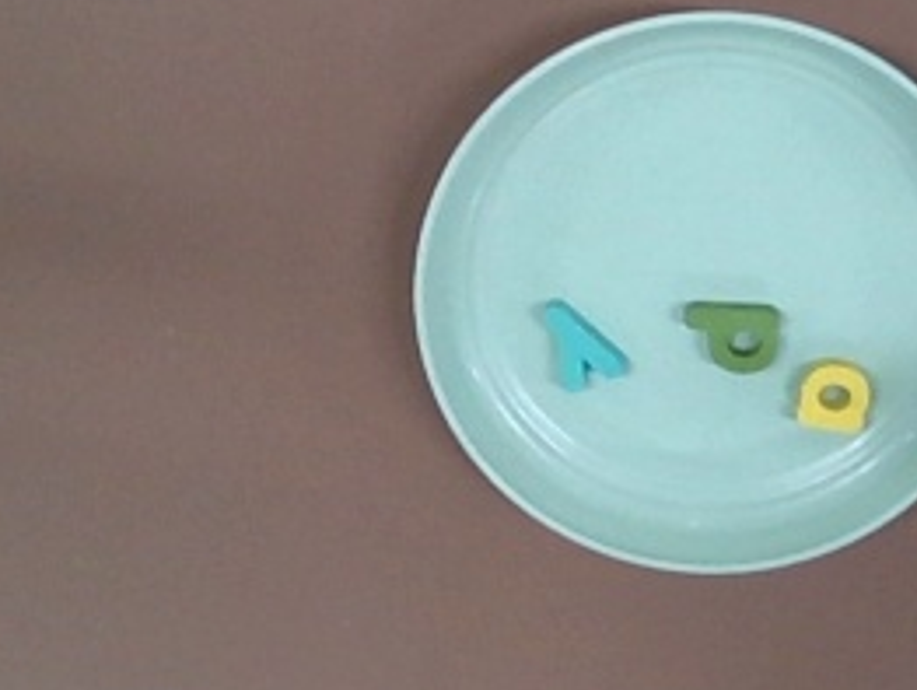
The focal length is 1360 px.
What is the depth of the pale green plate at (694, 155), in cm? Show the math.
Physical size ≈ 19.6 cm
Opposite edges: (714, 12), (714, 569)
Apparent size = 569 − 12 = 557 px
Depth = focal length × physical size ÷ apparent size = 1360 × 19.6 ÷ 557 = 47.9 cm
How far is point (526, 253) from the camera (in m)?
0.46
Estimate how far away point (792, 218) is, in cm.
45.7
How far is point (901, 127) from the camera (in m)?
0.44
